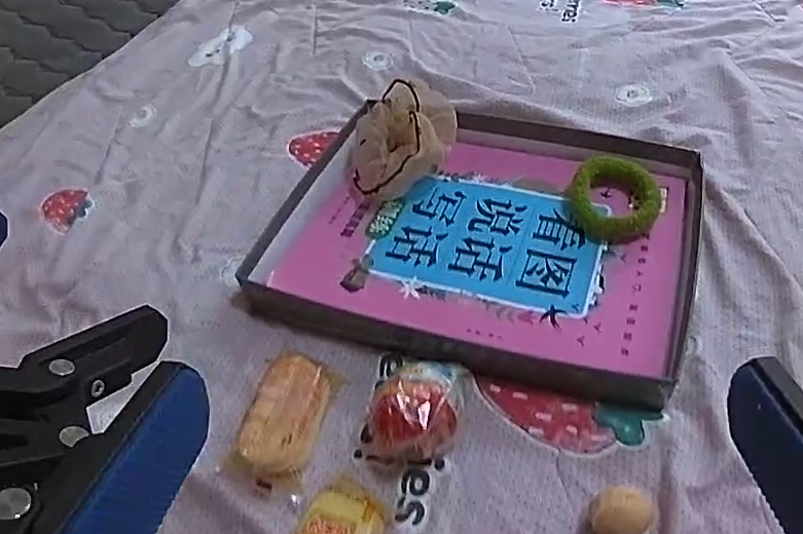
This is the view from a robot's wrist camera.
The beige scrunchie seen at (399,139): how wide (mm)?
109 mm
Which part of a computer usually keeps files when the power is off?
The storage drive
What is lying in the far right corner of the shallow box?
It is a fuzzy green ring that looks like a hair tie.
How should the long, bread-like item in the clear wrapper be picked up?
Grip it gently across its narrow sides so it doesn't get squashed.
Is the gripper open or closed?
The gripper is open, with its jaws wide apart.
In this picture, how far from the camera is the red snack seen at (412,411) (mm)?
312 mm
